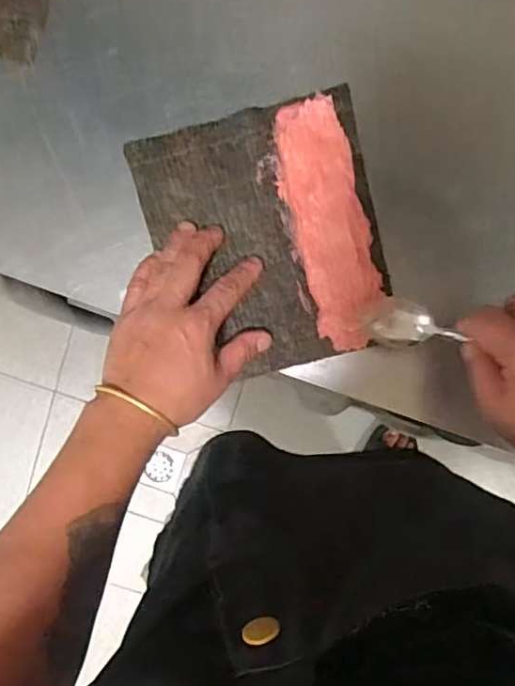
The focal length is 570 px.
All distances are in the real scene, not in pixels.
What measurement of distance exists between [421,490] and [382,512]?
0.195ft

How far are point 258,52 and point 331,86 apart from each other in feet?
0.203

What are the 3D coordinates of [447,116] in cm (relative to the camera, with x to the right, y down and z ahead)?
(15.3, -16.5, 50.9)

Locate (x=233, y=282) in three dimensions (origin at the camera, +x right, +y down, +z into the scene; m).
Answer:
(-0.016, -0.037, 0.474)

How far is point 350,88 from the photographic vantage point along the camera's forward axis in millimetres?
520

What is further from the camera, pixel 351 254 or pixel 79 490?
pixel 351 254

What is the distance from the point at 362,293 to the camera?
0.497m

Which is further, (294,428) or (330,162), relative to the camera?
(294,428)

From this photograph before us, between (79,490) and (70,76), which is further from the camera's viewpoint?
(70,76)

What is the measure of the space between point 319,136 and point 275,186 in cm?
4.9

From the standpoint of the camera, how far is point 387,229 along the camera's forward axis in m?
0.512

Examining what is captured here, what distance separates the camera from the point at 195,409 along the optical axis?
44.7 cm

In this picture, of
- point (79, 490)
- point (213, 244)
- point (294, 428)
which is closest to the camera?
point (79, 490)

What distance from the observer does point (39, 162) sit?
0.531 meters

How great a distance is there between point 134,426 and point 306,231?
21.1cm

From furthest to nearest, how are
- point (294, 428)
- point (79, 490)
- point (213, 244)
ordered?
1. point (294, 428)
2. point (213, 244)
3. point (79, 490)

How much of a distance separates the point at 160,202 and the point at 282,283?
0.118 meters

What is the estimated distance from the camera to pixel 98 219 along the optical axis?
1.722 feet

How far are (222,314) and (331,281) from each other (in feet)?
0.328

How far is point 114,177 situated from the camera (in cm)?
52.7

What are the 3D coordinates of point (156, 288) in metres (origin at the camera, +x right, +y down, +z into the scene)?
(-0.075, -0.032, 0.473)

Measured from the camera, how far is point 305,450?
126.7cm

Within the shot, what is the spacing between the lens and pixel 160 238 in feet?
1.703
